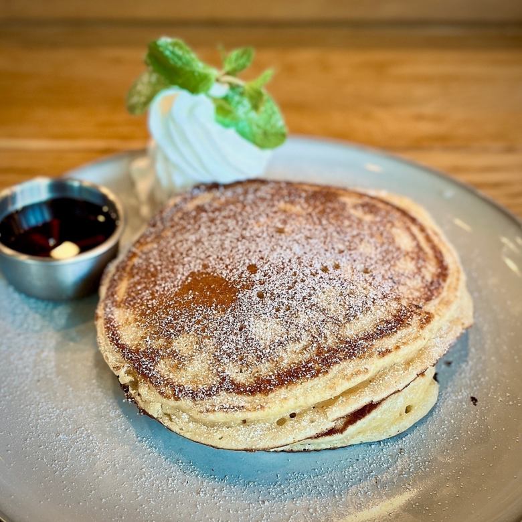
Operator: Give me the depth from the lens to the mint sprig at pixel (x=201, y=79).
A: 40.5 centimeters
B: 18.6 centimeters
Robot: A: 40.5 centimeters
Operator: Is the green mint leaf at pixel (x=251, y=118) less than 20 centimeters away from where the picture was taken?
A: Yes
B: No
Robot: B: No
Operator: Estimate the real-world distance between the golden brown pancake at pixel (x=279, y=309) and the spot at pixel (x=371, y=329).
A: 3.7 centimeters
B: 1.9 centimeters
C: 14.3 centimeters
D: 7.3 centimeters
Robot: A: 3.7 centimeters
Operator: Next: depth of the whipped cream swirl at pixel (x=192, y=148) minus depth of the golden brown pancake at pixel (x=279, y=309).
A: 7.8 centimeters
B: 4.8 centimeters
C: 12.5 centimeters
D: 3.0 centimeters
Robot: A: 7.8 centimeters
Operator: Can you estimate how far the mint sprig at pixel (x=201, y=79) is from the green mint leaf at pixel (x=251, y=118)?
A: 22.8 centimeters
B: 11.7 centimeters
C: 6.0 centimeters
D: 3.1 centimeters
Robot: D: 3.1 centimeters
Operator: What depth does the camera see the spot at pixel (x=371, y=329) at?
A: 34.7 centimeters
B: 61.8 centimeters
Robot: A: 34.7 centimeters
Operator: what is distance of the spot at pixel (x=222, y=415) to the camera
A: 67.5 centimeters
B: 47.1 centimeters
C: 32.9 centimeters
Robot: C: 32.9 centimeters
